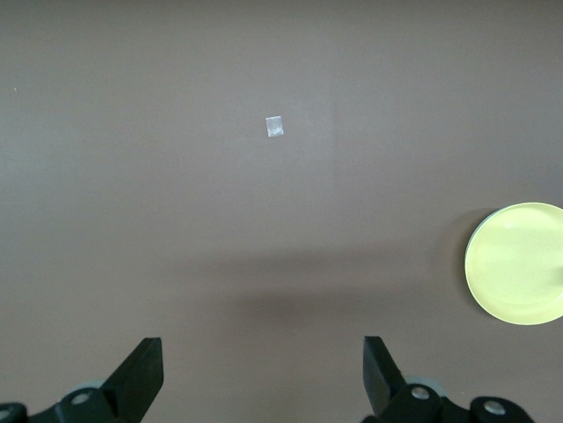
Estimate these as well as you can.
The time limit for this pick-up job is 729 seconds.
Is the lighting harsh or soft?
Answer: The lighting is fairly soft, with blurry shadows on the surface.
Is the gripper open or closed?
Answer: The gripper is open, with its two jaws well apart.
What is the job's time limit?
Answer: 729 seconds
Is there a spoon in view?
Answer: No, there isn't.
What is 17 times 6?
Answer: 102
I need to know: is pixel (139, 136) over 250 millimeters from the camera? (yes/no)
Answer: yes
